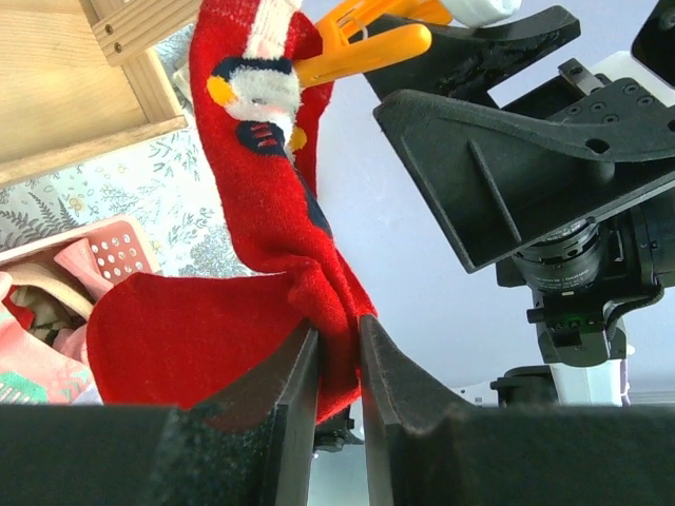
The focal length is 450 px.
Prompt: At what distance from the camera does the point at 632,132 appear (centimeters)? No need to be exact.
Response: 17 centimeters

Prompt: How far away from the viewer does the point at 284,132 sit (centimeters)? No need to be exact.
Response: 15 centimeters

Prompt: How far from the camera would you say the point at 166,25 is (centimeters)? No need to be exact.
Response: 51 centimeters

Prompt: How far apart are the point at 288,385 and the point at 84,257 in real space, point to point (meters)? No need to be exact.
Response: 0.41 meters

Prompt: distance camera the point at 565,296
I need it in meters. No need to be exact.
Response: 0.29 meters

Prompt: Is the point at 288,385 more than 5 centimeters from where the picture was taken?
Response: yes

